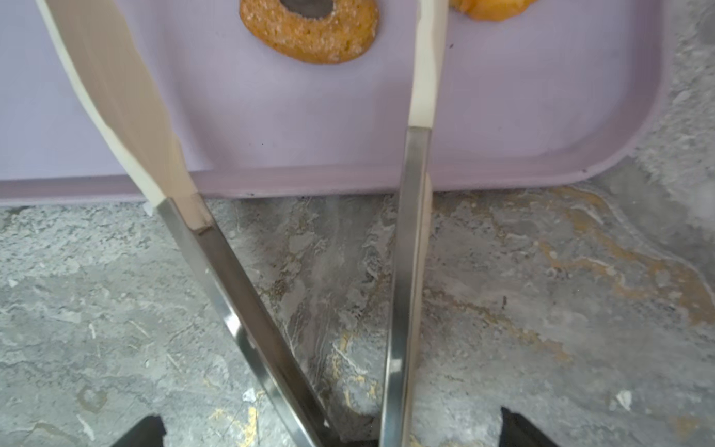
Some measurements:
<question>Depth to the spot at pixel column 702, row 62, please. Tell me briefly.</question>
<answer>Measured from the camera, the spot at pixel column 702, row 62 is 12.8 cm away.</answer>
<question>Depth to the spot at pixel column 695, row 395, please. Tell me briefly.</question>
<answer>Measured from the camera, the spot at pixel column 695, row 395 is 12.8 cm away.</answer>
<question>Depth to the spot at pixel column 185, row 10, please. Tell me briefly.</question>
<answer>Measured from the camera, the spot at pixel column 185, row 10 is 13.8 cm away.</answer>
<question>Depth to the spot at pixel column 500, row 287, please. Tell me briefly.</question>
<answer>Measured from the camera, the spot at pixel column 500, row 287 is 13.3 cm away.</answer>
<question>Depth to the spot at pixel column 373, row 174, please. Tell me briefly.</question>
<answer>Measured from the camera, the spot at pixel column 373, row 174 is 13.0 cm away.</answer>
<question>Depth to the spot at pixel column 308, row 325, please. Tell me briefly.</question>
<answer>Measured from the camera, the spot at pixel column 308, row 325 is 13.7 cm away.</answer>
